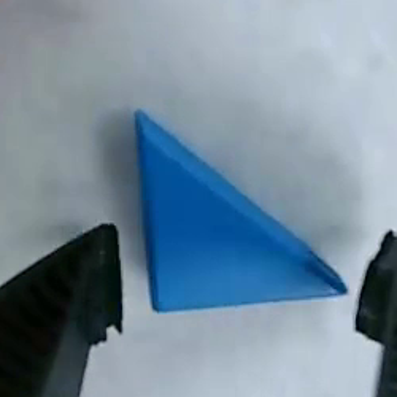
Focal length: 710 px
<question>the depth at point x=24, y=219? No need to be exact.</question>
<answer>It's about 0.14m away.</answer>
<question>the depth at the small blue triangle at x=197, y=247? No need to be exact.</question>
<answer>It's about 0.13m away.</answer>
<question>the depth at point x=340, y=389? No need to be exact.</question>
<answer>It's about 0.15m away.</answer>
